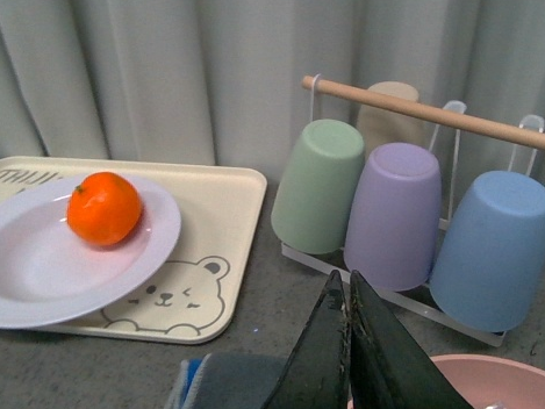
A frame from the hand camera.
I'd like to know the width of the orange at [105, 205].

0.071m

